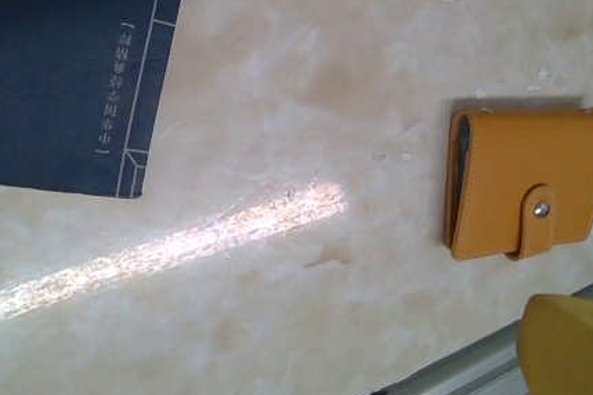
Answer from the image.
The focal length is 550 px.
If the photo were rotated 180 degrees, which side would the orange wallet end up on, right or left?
Left
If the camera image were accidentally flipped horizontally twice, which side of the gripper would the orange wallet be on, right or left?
Right
